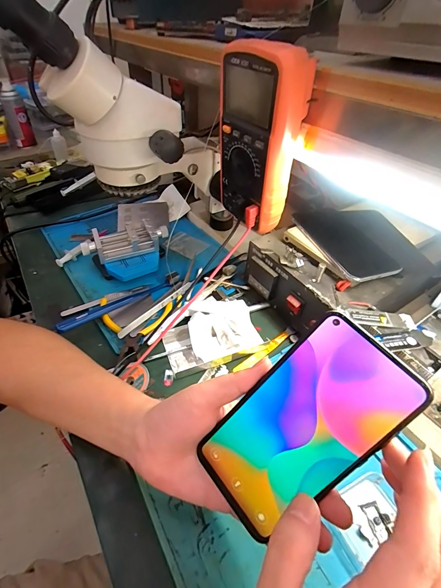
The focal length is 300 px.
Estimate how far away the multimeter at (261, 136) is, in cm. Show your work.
Edge pixels: (287, 43), (259, 234)
Real size across the line of sight ≈ 20.3 cm
Size in pixels = √((287 − 259)² + (234 − 43)²) = 193 px
Depth = focal length × real size ÷ size in pixels = 300 × 20.3 ÷ 193 = 31.6 cm
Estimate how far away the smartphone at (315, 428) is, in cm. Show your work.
Edge pixels: (226, 501), (390, 351)
Real size across the line of sight ≈ 15.2 cm
Size in pixels = √((390 − 226)² + (501 − 351)²) = 222 px
Depth = focal length × real size ÷ size in pixels = 300 × 15.2 ÷ 222 = 20.5 cm
